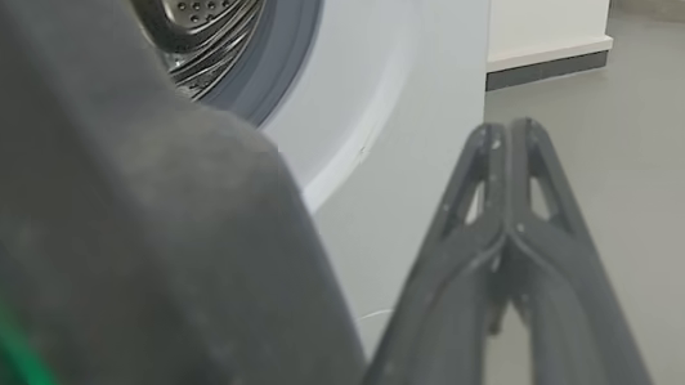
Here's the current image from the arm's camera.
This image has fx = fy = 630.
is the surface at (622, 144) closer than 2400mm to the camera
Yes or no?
Yes

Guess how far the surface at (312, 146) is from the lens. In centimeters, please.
53.2cm

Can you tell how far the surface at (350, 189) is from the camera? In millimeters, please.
546mm

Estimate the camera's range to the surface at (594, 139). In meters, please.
1.112m

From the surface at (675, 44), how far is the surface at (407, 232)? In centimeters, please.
120.1cm

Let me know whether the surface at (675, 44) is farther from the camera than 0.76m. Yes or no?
Yes

